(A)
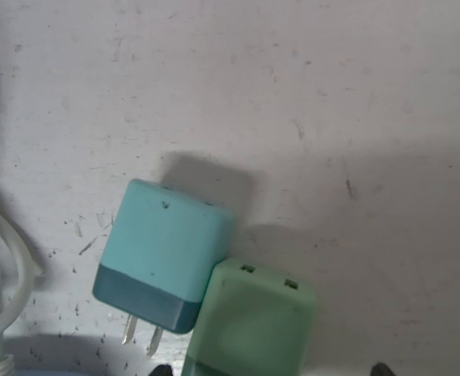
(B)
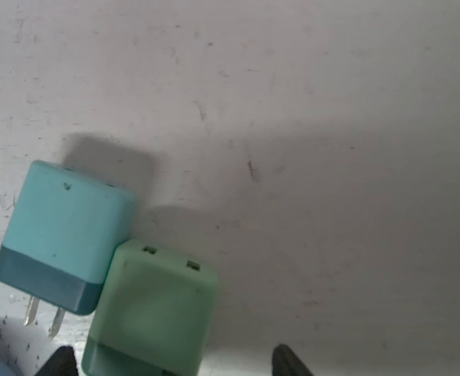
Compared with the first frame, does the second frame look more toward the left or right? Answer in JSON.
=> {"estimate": "right"}
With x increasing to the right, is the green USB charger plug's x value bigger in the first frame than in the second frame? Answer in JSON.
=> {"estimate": "yes"}
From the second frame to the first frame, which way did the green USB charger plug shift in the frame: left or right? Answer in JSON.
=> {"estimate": "right"}
